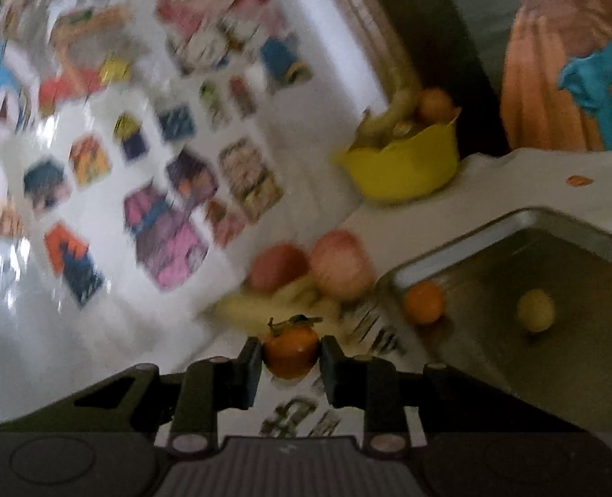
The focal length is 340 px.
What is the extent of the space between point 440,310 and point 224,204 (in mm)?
271

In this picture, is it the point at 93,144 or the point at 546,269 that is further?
the point at 93,144

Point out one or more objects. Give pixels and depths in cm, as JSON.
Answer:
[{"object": "small yellow fruit", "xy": [536, 310], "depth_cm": 17.8}, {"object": "orange fruit", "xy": [424, 302], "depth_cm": 24.1}, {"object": "metal tray", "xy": [528, 221], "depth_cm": 29.6}, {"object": "small orange tangerine", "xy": [292, 351], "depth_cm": 12.8}]

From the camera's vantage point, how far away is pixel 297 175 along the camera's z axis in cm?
49.2

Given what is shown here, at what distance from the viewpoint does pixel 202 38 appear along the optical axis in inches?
15.34

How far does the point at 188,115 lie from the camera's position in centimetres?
37.2

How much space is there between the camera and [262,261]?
0.383 m

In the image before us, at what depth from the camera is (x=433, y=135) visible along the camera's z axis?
41.1 cm

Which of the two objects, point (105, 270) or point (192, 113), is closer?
point (105, 270)

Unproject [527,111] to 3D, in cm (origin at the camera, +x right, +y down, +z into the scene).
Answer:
(50.2, -31.4, 60.1)

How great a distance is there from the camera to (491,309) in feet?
0.757

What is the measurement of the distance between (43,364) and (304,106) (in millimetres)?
512

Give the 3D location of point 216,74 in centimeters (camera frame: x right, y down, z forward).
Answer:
(-11.7, -23.5, 40.1)

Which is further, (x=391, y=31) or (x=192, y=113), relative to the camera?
(x=391, y=31)

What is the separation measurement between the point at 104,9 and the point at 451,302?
0.503 m

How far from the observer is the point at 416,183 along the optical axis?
1.503ft

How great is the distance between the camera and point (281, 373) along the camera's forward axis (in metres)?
0.129

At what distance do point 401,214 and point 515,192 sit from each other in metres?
0.167
